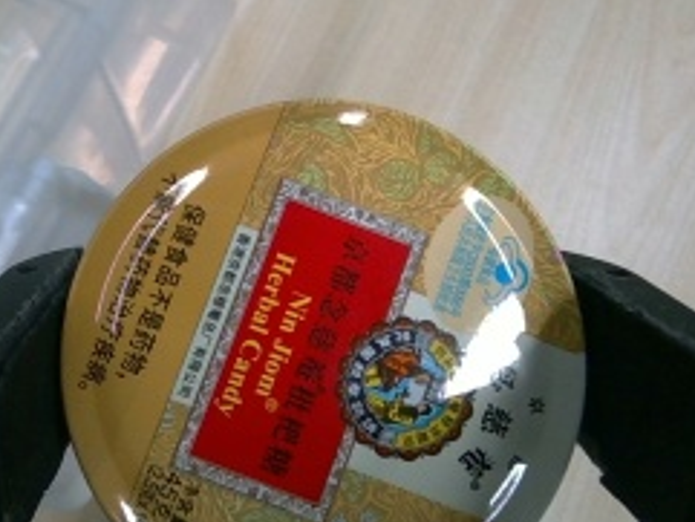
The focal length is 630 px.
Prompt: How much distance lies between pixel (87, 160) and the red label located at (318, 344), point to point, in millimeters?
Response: 165 mm

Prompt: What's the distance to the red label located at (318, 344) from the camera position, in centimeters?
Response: 8 cm

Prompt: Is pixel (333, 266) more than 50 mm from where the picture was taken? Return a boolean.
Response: true

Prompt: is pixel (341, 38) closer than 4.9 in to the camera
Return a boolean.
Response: false

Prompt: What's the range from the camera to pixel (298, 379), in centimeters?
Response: 8 cm

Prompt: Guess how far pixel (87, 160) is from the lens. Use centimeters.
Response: 21 cm

